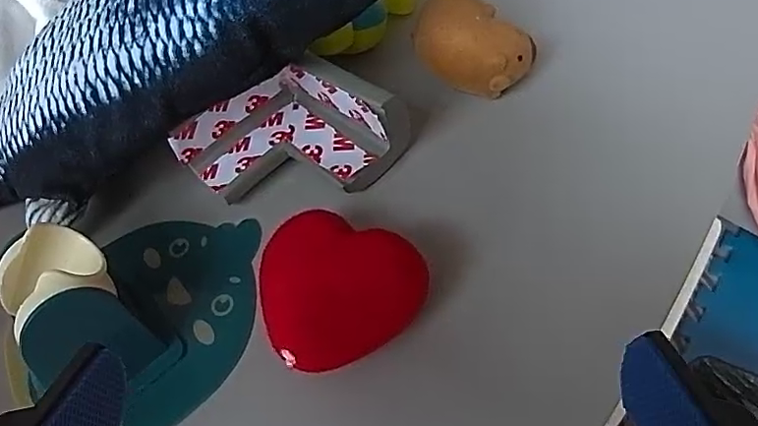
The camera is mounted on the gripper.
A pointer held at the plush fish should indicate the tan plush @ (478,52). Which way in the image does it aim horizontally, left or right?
right

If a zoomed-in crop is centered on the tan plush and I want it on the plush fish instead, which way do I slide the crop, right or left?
left

